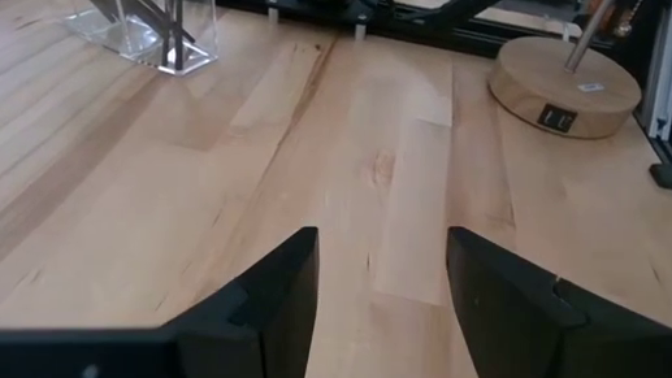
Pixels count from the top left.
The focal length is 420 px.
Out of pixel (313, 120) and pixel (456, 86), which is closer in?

Pixel (313, 120)

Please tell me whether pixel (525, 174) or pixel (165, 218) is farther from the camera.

Pixel (525, 174)

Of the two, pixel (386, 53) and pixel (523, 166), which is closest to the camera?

Pixel (523, 166)

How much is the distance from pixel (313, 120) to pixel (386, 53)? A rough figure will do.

161 millimetres

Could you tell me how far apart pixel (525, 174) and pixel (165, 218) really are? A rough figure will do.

274 millimetres

